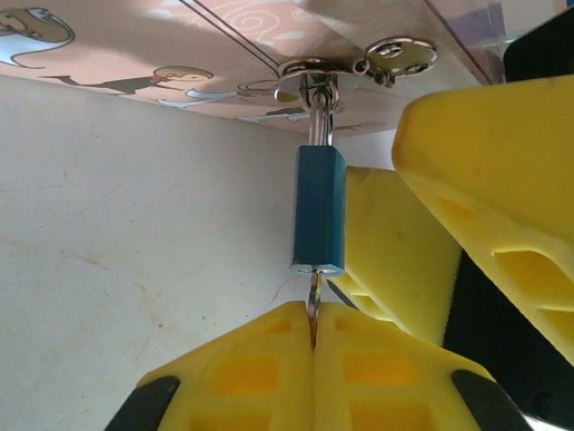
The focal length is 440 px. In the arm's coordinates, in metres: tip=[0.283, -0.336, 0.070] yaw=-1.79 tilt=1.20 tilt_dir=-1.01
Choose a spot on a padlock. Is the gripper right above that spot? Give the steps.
Padlock: at (319, 207)
Where the gripper would land: (313, 326)
Gap right in the picture ≈ -0.012 m
Gap up in the picture ≈ 0.023 m
Picture right, in the arm's axes = (cos(yaw), sin(yaw)) = (cos(-1.79), sin(-1.79)) = (-0.217, -0.976)
Picture up, in the arm's axes = (-sin(yaw), cos(yaw)) = (0.976, -0.217)
Move = gap right × picture right + gap up × picture up = -0.012 × (-0.217, -0.976) + 0.023 × (0.976, -0.217) = (0.025, 0.007) m
New position = tip + move = (0.283, -0.336) + (0.025, 0.007) = (0.308, -0.329) m
Distance to move = √(0.025² + 0.007²) = 0.026 m
Lined up (within 0.02 m)? 0.026 ≥ 0.02, so no
